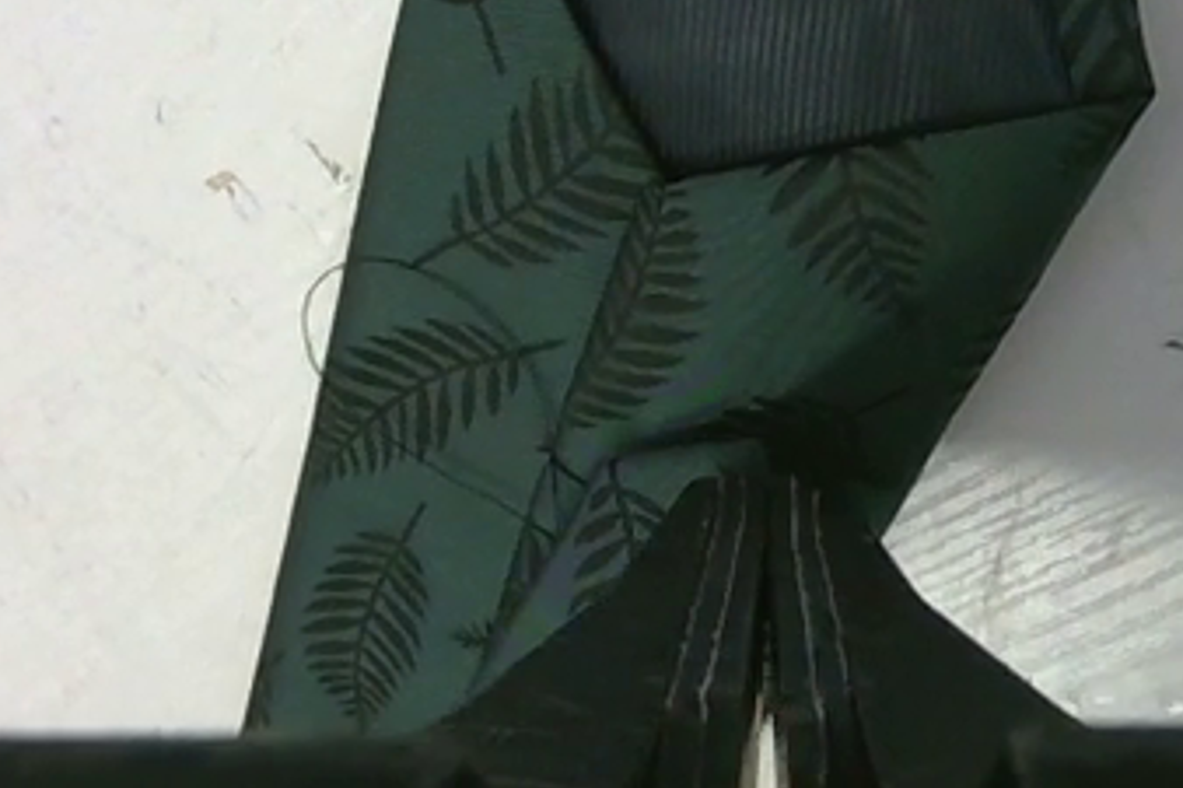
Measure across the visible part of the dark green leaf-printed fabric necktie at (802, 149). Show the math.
Physical size ≈ 7.4 cm
Edges: (393, 60), (1077, 209)
Size in pixels = √((1077 − 393)² + (209 − 60)²) = 700 px
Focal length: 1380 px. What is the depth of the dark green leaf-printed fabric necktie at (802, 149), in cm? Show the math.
Depth = focal length × physical size ÷ size in pixels = 1380 × 7.4 ÷ 700 = 14.6 cm
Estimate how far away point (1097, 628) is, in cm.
15.9
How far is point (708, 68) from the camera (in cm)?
13.7
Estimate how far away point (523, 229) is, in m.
0.149
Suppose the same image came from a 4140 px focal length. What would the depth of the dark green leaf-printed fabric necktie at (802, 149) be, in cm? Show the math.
Depth = focal length × physical size ÷ size in pixels = 4140 × 7.4 ÷ 700 = 43.8 cm
